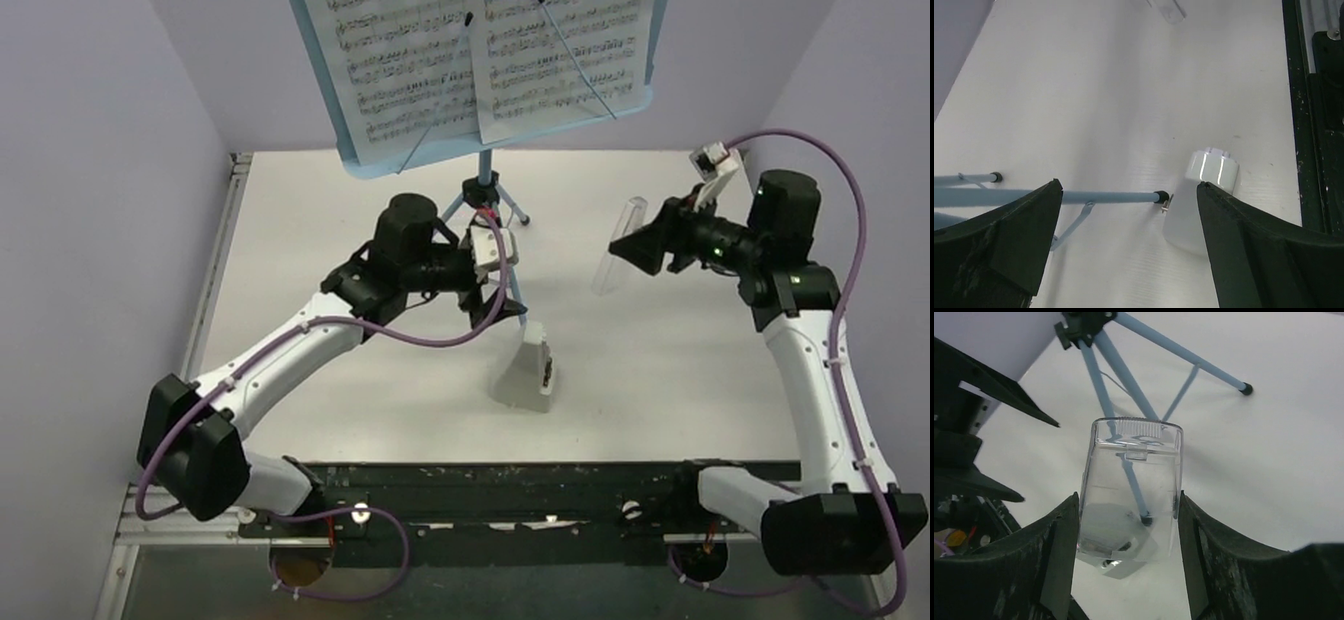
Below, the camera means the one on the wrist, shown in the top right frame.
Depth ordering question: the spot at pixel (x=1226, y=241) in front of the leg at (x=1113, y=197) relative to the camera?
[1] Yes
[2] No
1

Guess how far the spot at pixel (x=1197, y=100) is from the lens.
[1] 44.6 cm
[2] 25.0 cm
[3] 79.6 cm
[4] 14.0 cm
1

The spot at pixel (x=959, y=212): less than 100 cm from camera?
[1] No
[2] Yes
2

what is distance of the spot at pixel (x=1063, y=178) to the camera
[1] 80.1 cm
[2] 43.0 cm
2

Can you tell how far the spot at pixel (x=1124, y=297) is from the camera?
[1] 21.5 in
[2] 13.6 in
2

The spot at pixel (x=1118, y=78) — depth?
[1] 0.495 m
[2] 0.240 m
1

